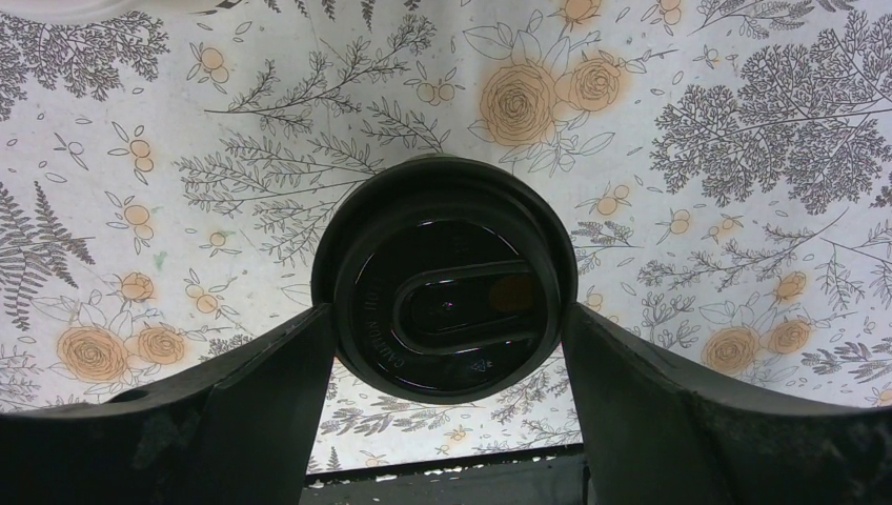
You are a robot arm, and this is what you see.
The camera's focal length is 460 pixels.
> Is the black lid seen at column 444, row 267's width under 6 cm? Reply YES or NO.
NO
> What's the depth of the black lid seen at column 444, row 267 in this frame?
13.8 cm
